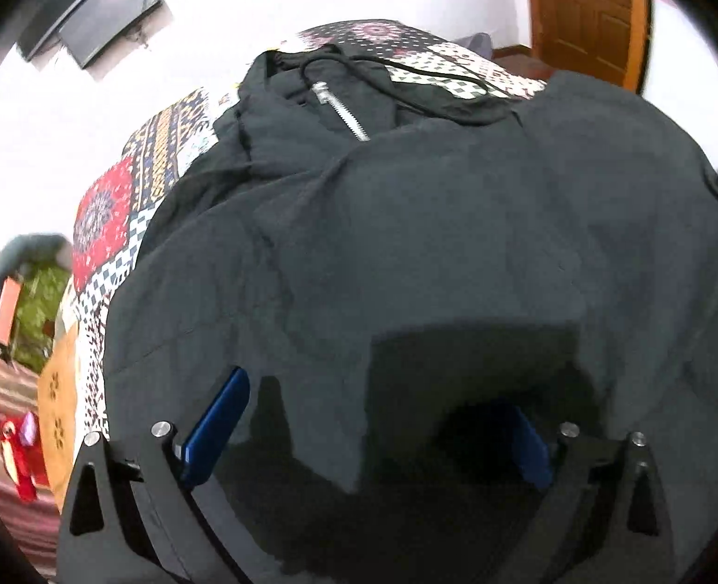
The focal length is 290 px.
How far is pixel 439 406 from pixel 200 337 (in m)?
0.125

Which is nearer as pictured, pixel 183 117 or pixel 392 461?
pixel 392 461

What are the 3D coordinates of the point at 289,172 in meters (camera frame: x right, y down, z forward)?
(-0.046, -0.079, 0.174)

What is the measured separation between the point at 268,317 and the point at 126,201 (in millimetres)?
365

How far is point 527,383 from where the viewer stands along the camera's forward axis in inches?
3.54

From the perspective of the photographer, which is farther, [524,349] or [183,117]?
[183,117]

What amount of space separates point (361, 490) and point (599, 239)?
0.168 m

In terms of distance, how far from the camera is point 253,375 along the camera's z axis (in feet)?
0.415

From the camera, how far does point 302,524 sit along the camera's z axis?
0.090 metres

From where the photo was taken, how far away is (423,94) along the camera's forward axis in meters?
0.207

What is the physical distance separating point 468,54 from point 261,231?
0.464 metres

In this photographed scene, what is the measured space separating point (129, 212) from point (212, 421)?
37.9cm

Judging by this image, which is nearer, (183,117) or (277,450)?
(277,450)

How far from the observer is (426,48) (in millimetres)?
349

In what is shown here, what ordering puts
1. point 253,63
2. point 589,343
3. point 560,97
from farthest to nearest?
point 253,63 > point 560,97 > point 589,343

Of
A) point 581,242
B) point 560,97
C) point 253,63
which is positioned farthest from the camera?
point 253,63

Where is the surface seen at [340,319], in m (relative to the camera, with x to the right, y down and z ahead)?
(-0.008, 0.012, 0.128)

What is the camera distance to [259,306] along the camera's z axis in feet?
0.463

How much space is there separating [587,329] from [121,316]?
291mm

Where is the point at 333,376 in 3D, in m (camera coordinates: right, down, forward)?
(-0.011, 0.037, 0.120)

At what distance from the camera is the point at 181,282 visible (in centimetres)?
15.4

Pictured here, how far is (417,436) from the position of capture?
0.096 m

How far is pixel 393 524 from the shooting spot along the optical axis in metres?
0.084
